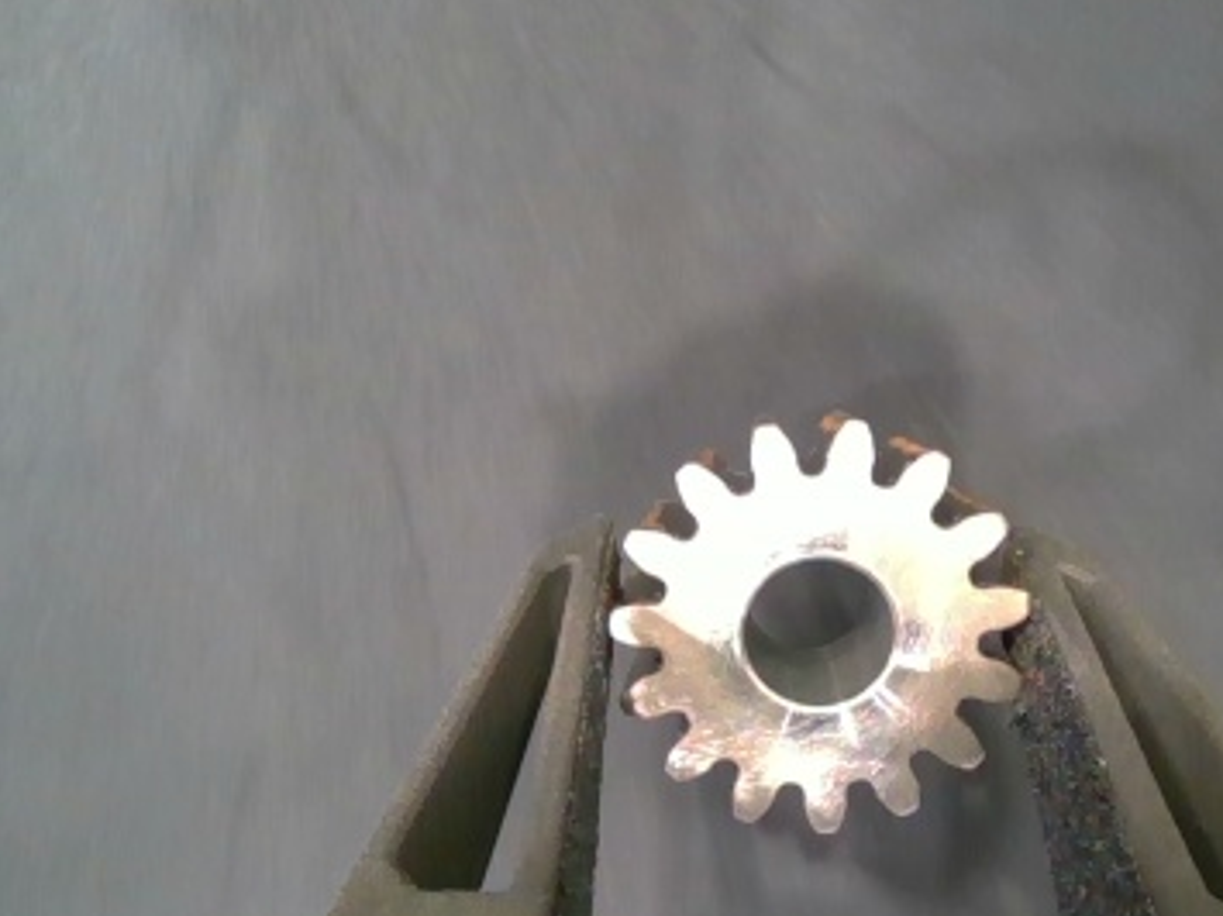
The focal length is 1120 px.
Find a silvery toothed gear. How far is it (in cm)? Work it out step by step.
Location: (818, 714)
Endpoints: (774, 429), (858, 781)
Apparent size = sqrt((858 - 774)^2 + (781 - 429)^2) = 362 px
Real size: about 3.8 cm
Depth = focal length * real size / apparent size = 1120 * 3.8 / 362 = 11.8 cm
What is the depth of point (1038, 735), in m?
0.107
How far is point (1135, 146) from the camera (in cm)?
16.0
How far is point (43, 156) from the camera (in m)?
0.162
